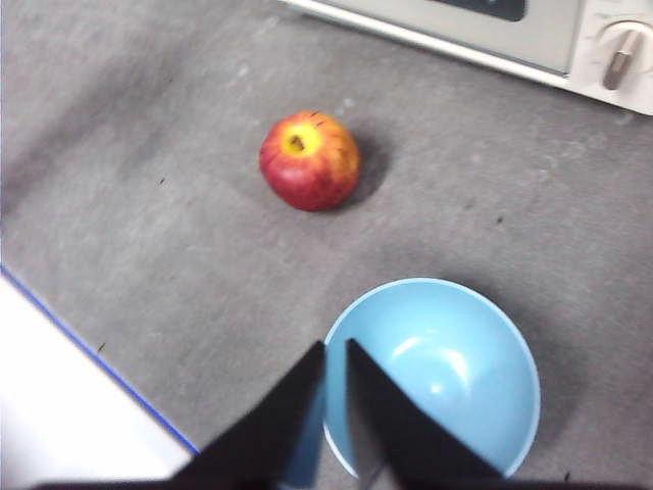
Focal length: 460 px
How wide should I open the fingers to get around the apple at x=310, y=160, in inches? 3.0 in
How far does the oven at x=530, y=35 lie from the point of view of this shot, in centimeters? 31.3 cm
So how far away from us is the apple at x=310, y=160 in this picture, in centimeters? 32.1 cm
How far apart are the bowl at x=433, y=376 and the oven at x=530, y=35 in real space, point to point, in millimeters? 238 mm
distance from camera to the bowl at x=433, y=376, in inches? 11.9 in
